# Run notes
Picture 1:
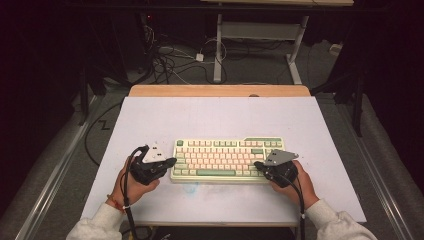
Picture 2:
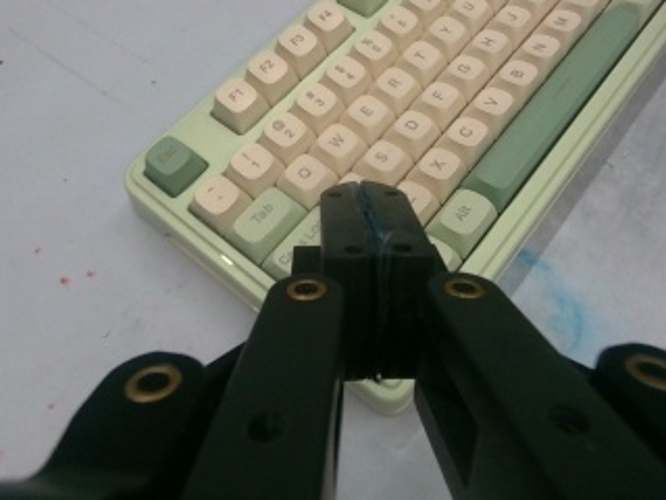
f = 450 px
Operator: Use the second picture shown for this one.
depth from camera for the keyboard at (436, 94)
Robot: 7in
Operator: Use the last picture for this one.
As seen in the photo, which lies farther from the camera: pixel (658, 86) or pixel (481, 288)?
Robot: Pixel (658, 86)
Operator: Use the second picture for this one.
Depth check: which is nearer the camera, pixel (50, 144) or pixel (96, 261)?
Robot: Pixel (96, 261)
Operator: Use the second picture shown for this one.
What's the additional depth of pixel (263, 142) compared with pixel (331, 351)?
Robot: 5in
